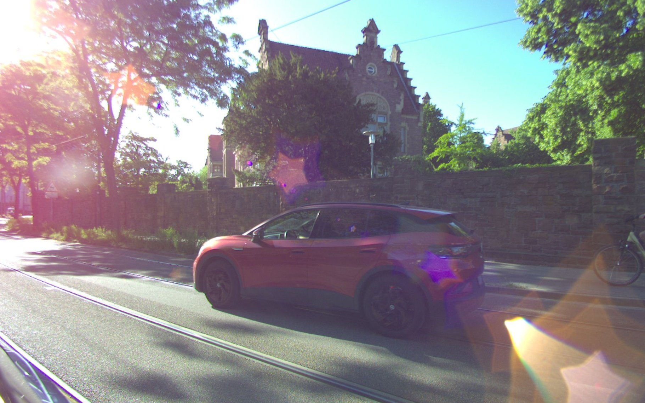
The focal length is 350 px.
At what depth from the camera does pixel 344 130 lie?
16635 mm

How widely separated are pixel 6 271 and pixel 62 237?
11.3m

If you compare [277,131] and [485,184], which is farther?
[277,131]

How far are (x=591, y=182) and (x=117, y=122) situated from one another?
16.2 metres

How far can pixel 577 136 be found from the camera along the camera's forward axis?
16015mm

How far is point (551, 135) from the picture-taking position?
1489 centimetres

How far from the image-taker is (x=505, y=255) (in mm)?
3671

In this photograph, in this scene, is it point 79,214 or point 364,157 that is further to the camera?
point 79,214

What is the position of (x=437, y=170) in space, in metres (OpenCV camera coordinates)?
(3.44, -0.92, 10.57)

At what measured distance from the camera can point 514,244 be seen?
369 cm

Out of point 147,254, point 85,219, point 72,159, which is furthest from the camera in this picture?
point 72,159

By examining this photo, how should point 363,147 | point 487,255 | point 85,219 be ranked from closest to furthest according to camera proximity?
point 487,255 → point 363,147 → point 85,219

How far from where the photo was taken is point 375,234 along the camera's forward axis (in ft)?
14.5

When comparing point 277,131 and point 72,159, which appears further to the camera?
point 72,159

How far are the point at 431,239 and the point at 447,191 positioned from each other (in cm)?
619

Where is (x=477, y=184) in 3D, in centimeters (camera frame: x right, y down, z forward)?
(406, -44, 930)

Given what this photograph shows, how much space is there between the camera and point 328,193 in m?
12.3

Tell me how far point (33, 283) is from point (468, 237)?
28.2 feet

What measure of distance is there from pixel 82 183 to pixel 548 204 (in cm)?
6680

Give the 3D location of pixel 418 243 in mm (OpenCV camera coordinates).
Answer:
(1110, 466, 4081)

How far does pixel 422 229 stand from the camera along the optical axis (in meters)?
4.13

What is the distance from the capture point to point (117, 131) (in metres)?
14.7

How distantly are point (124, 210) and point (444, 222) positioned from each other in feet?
74.5
